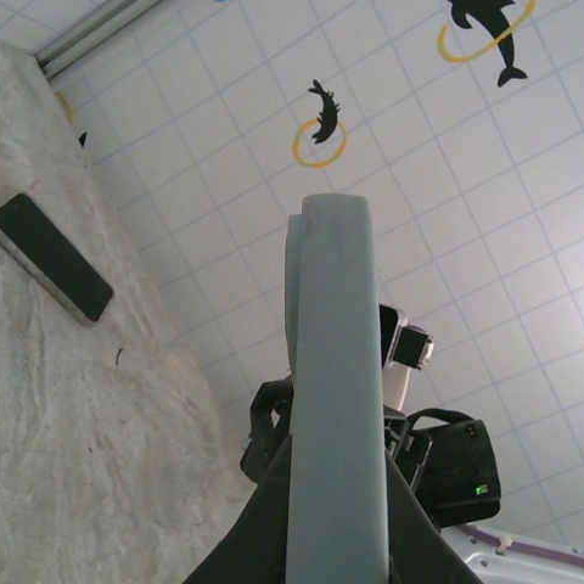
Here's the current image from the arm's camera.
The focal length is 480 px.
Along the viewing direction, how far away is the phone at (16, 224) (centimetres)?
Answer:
46.9cm or so.
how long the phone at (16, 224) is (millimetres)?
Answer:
144mm end to end.
